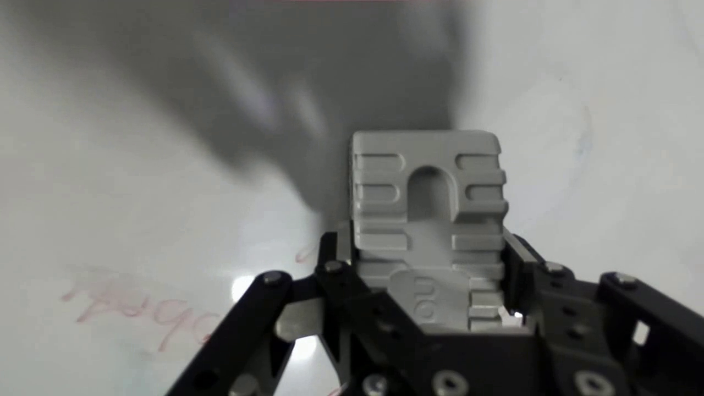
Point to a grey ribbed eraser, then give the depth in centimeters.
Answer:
[429, 145], 15.0 centimeters

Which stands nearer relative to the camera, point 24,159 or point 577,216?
point 24,159

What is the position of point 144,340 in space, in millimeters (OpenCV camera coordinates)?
(-95, 66, 185)

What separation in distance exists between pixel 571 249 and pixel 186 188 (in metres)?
0.222

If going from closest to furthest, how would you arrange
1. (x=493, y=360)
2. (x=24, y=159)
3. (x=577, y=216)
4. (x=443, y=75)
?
1. (x=493, y=360)
2. (x=24, y=159)
3. (x=443, y=75)
4. (x=577, y=216)

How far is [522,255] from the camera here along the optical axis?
0.139 metres

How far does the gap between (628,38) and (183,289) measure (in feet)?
0.838

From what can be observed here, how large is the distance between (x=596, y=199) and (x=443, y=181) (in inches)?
5.74

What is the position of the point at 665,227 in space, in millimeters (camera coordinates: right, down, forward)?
(206, 20, 264)

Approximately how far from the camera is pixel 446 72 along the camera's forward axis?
183mm

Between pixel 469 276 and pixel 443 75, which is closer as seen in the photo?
pixel 469 276

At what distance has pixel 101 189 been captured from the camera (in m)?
0.156

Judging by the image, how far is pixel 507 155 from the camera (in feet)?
0.688

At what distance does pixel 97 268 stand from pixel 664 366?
7.70 inches

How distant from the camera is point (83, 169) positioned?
5.96 inches

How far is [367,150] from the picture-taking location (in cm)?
14.9

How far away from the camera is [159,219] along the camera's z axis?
0.548 ft

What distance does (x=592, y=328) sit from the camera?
0.299 feet
